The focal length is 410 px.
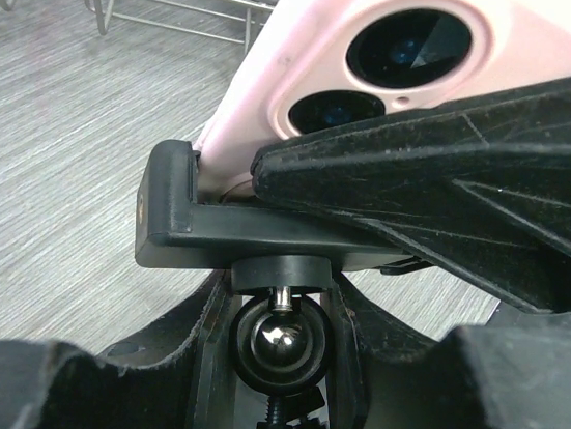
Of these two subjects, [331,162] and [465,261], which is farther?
[465,261]

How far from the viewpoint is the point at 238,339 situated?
0.329ft

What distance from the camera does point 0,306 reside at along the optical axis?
0.244 meters

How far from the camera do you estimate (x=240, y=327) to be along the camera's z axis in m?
0.101

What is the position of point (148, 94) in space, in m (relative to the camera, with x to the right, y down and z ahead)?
(-0.111, -0.097, 0.334)

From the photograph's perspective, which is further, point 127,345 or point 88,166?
point 88,166

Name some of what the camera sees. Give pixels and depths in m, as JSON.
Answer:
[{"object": "shiny ball joint", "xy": [279, 336], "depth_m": 0.100}]

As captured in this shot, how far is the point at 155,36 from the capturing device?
1.180 ft

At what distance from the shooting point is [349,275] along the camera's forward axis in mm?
317

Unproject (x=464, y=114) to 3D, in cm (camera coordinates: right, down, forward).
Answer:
(2.8, -1.6, 6.3)

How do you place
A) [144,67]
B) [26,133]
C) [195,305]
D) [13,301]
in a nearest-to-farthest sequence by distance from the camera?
[195,305]
[13,301]
[26,133]
[144,67]

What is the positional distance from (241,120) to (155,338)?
0.152 ft

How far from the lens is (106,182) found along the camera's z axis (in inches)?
11.57

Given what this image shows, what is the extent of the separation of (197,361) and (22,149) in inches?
10.90

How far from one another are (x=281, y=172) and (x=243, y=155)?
0.014m

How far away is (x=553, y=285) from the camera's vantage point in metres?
0.095

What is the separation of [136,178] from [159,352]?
0.252 metres

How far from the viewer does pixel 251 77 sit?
0.220 ft
